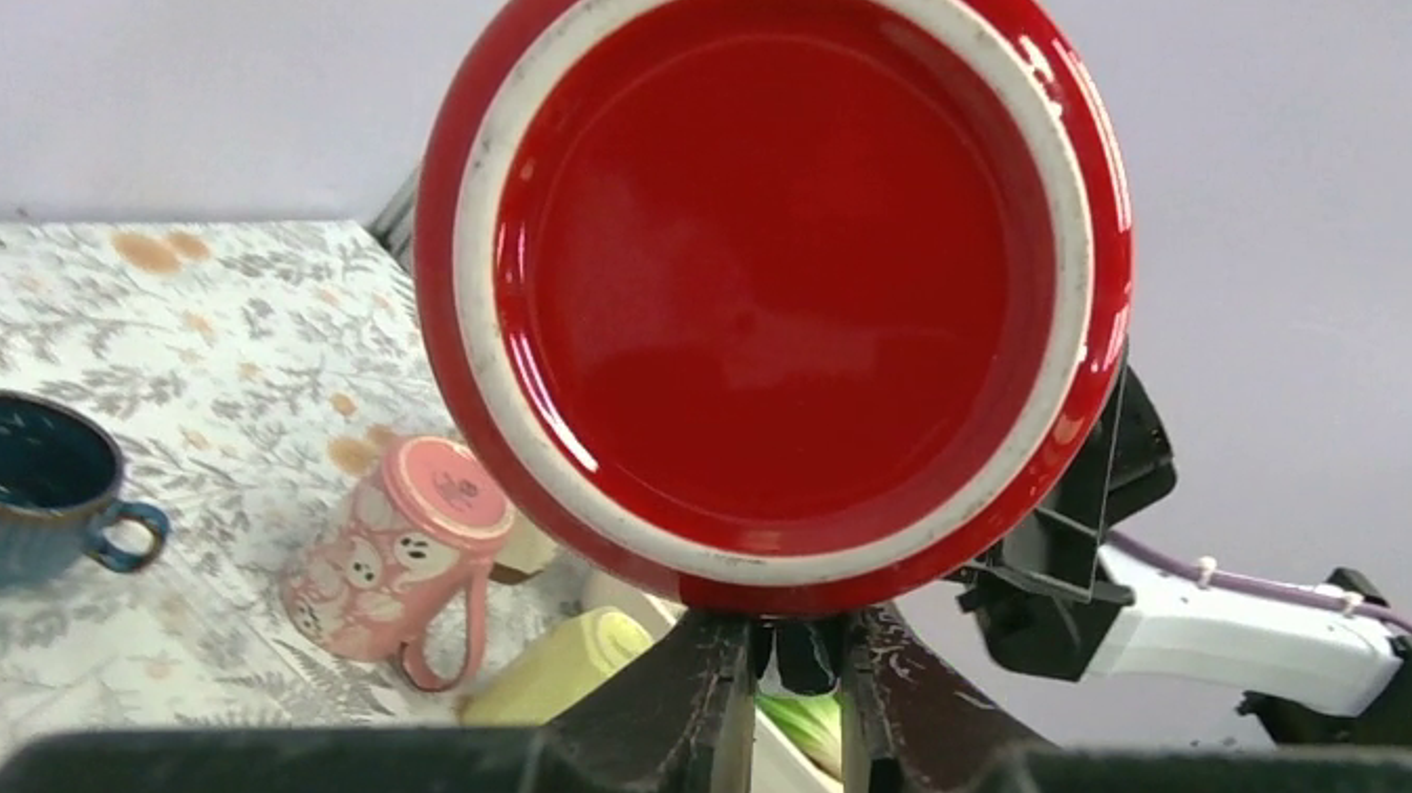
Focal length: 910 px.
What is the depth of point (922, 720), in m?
0.082
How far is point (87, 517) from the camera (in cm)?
40.5
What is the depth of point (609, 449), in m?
0.105
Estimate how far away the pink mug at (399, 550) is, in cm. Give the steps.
Physical span ≈ 9.2 cm
Opposite edges: (330, 522), (487, 586)
Span in the image = √((487 − 330)² + (586 − 522)²) = 170 px
Distance = focal length × physical span ÷ span in the image = 910 × 9.2 ÷ 170 = 49.2 cm
